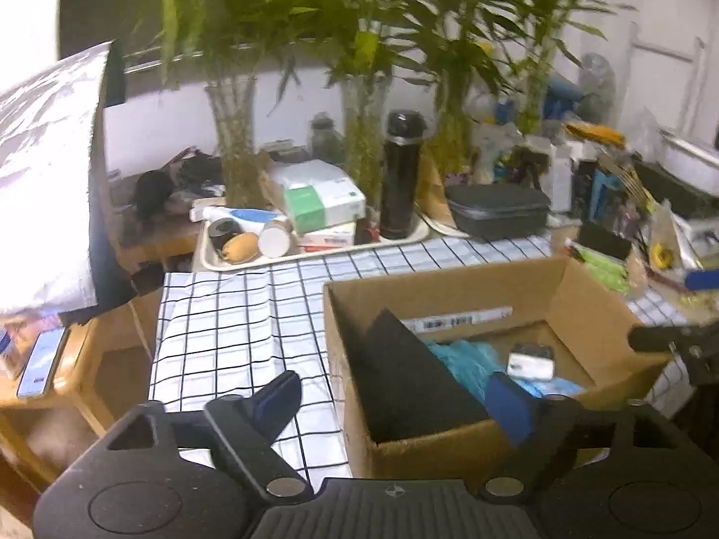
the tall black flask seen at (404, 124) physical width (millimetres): 59
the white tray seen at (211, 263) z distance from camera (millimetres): 591
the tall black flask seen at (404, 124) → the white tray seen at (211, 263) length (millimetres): 410
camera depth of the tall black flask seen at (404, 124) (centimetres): 57.5
